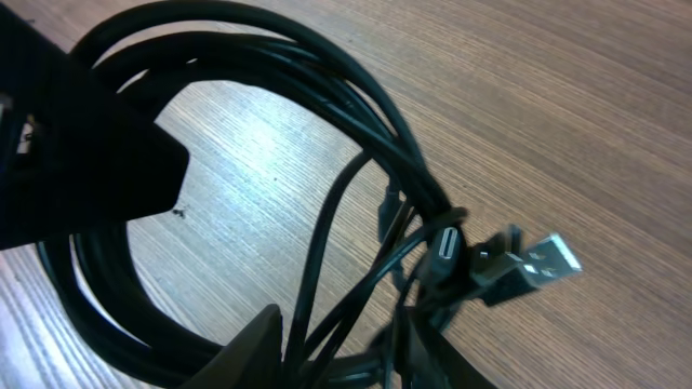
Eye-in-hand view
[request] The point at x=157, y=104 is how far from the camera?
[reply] 7.4 cm
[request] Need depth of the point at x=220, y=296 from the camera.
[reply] 28.6 cm
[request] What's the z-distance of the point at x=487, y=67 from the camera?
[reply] 33.2 cm
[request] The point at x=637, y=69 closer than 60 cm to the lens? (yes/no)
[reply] Yes
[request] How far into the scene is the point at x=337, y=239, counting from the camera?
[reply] 29.1 cm
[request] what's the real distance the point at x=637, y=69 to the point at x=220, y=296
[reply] 41.5 cm
